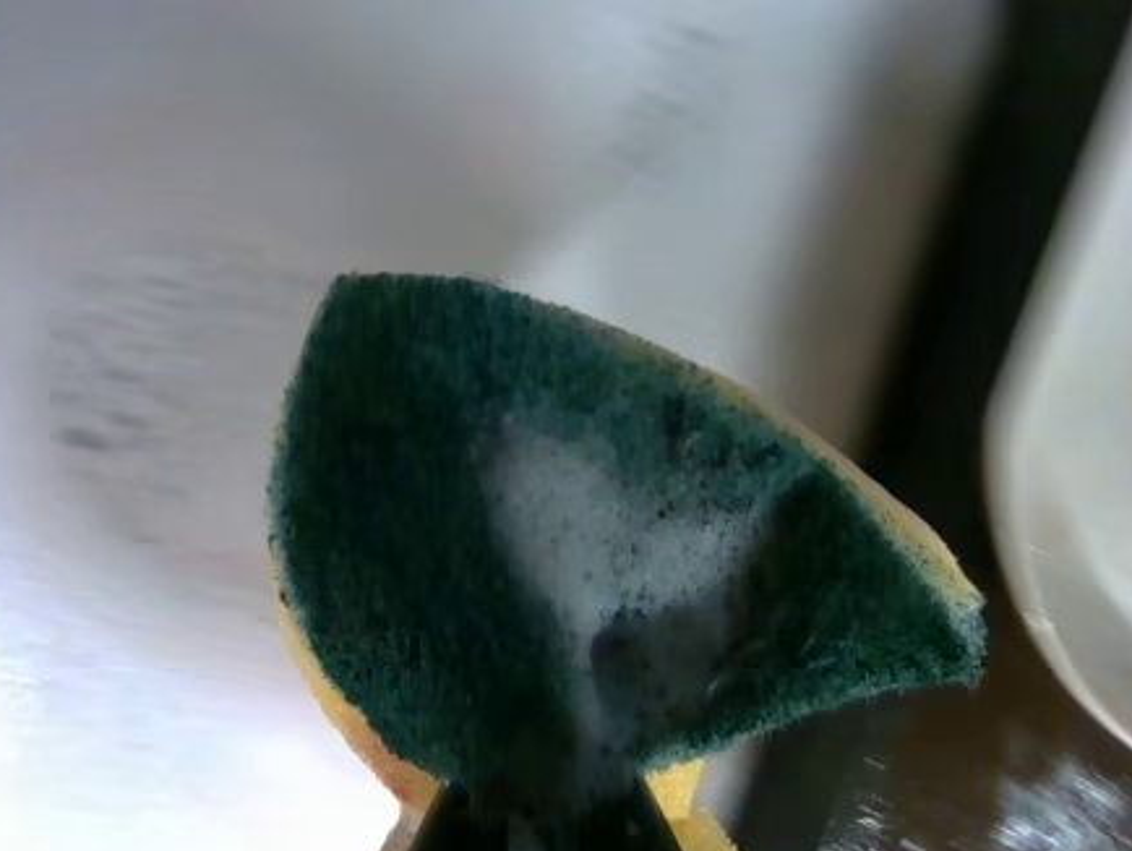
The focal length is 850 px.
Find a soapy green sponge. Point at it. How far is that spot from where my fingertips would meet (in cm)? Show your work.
Where the fingertips would meet: pixel (543, 772), depth ≈ 9.5 cm
Soapy green sponge: pixel (606, 578), depth ≈ 8.2 cm
Forward = object depth - fingertip depth = 8.2 - 9.5 = -1.3 cm
Right of the fingertips ≈ 0.6 cm
Down from the fingertips ≈ -2.3 cm
Total distance = sqrt(forward^2 + right^2 + down^2) = sqrt((-1.3)^2 + 0.6^2 + (-2.3)^2) = 2.7 cm
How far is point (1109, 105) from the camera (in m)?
0.143
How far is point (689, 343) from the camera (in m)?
0.146
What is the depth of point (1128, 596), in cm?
16.7
